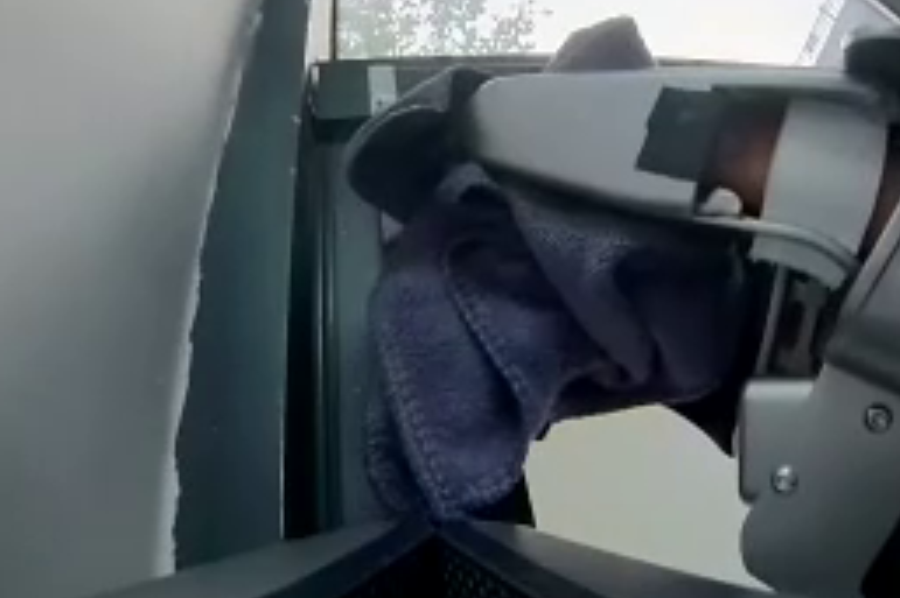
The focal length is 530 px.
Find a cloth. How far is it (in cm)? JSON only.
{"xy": [523, 309], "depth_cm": 13.3}
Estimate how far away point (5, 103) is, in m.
0.08
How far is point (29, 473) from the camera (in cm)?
7.8
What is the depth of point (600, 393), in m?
0.14
